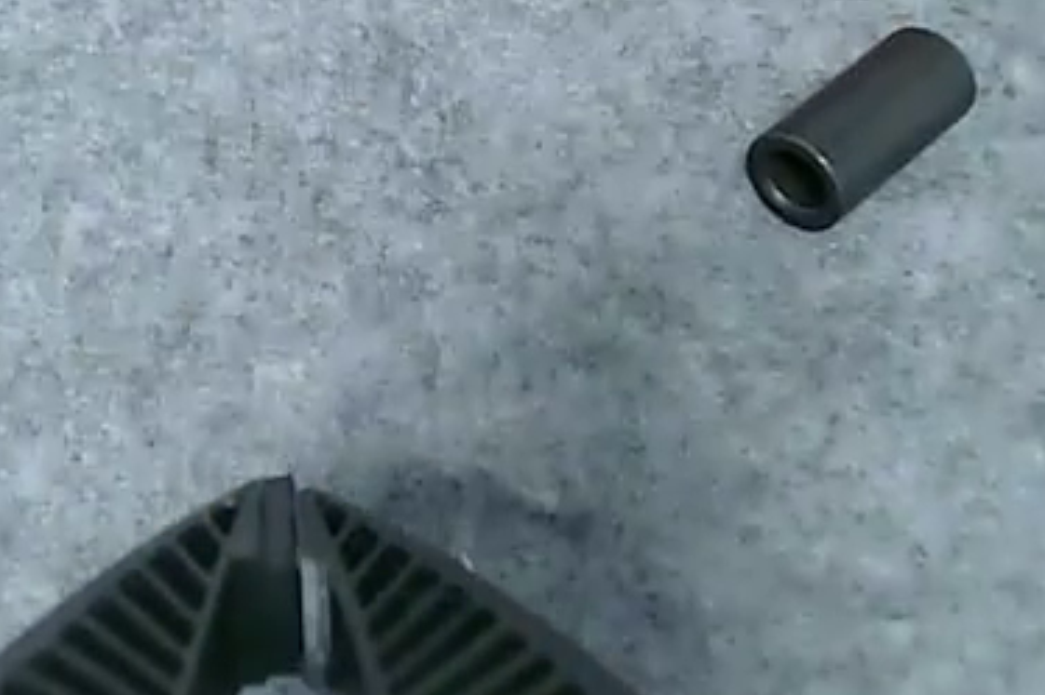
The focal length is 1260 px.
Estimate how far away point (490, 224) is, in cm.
20.0
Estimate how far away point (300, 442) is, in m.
0.18
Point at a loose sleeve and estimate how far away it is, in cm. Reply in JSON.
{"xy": [861, 132], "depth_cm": 19.3}
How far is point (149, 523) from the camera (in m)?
0.17
